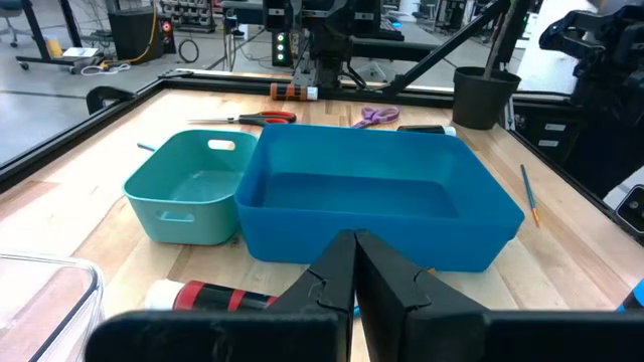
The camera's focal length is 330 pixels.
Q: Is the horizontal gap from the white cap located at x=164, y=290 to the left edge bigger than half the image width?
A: No
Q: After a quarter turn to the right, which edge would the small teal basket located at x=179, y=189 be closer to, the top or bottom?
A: Top
